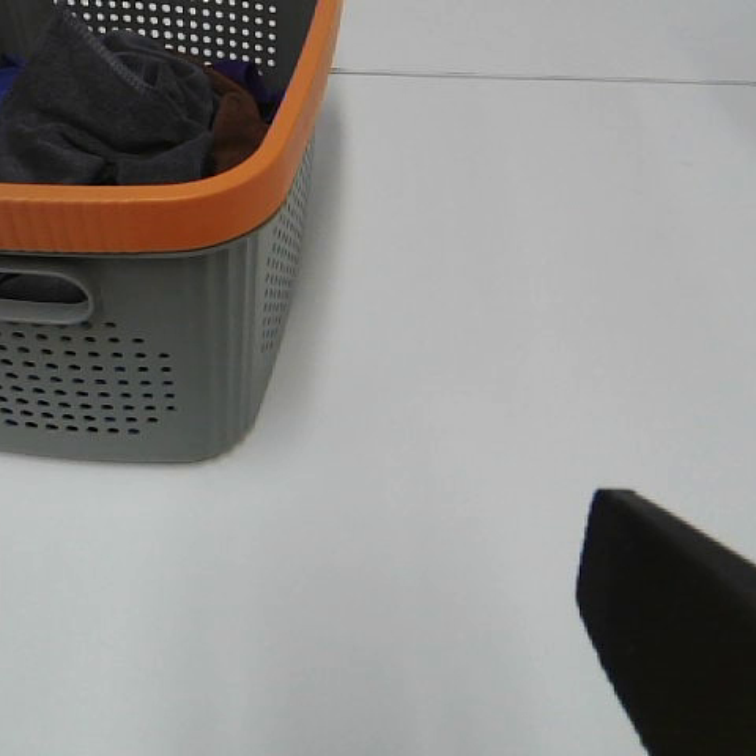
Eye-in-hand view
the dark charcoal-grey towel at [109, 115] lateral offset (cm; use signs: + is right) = -9.5
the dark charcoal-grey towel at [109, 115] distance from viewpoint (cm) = 44.2
